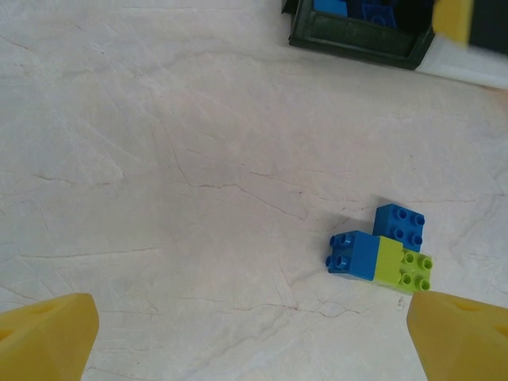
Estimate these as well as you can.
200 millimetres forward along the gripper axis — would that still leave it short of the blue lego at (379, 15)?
Yes
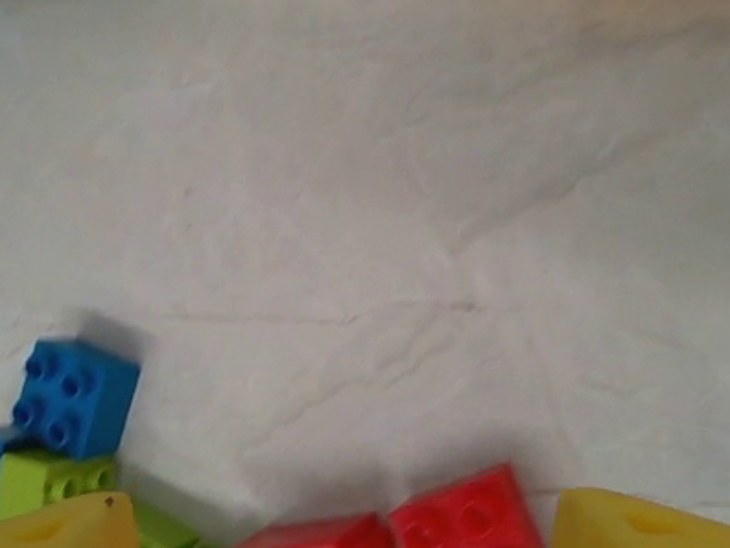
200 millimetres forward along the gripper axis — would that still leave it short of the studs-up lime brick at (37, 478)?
No
